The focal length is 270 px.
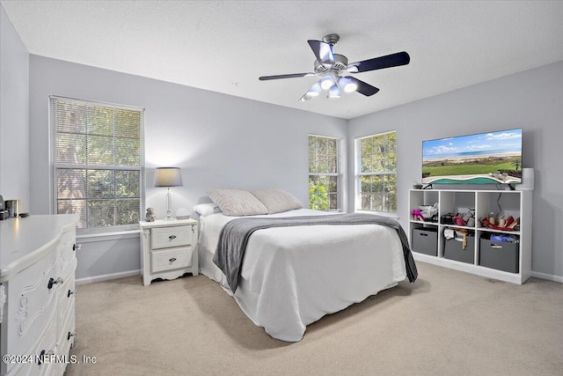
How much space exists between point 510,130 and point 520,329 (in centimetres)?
228

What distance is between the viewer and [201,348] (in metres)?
1.81

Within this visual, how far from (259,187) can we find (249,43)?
223 centimetres

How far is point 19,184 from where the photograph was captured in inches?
95.9

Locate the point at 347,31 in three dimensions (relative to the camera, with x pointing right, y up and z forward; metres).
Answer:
(0.59, 1.38, 2.36)

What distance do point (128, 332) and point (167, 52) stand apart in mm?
2550

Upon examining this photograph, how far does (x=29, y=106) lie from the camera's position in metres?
2.72

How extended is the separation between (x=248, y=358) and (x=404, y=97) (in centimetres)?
405

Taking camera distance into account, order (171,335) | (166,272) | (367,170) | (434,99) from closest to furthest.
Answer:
1. (171,335)
2. (166,272)
3. (434,99)
4. (367,170)

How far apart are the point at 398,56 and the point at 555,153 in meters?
2.46

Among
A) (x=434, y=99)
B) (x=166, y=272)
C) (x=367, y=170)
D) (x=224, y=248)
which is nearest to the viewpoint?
(x=224, y=248)

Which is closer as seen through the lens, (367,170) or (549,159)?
(549,159)

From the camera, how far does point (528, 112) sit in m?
3.20

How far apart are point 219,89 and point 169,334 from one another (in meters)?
3.04

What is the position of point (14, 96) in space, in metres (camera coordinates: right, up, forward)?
(-2.29, 0.78, 2.29)

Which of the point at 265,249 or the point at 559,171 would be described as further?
the point at 559,171

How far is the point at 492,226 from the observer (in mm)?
3164

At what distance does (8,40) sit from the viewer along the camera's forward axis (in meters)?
2.14

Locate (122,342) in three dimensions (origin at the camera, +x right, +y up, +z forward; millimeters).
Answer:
(-1117, -1083, 1879)

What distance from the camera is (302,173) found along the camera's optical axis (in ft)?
15.9

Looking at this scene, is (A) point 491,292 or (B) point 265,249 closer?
(B) point 265,249

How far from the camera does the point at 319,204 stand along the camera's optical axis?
17.0 feet

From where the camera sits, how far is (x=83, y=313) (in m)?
2.27
